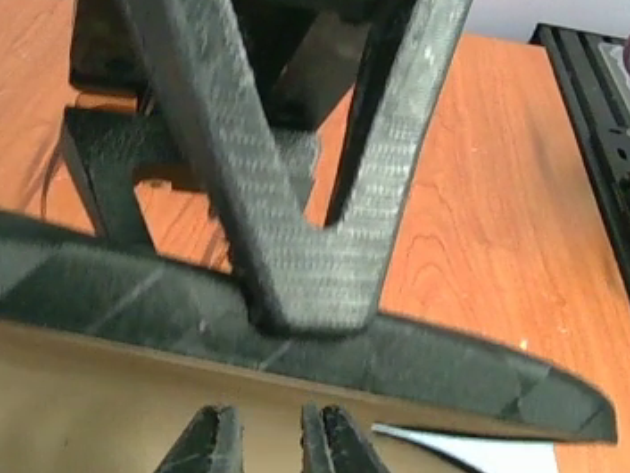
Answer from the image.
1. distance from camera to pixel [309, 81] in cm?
16.2
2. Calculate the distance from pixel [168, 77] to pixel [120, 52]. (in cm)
6.1
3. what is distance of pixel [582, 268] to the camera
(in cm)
50.0
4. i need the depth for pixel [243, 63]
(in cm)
9.8
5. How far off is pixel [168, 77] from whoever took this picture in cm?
9.9
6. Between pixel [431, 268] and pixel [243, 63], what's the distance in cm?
38.9
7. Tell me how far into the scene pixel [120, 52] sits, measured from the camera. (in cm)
15.2
